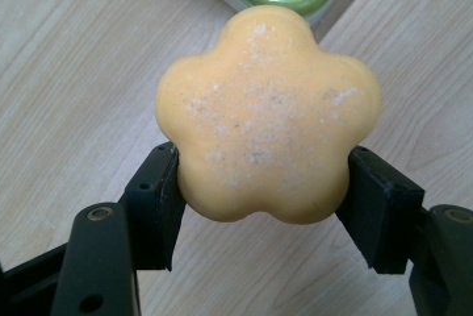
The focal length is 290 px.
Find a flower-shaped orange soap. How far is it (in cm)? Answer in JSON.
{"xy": [270, 102], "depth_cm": 6.6}
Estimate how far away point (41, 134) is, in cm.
17.4
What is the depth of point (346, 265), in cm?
16.1
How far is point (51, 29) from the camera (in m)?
0.165
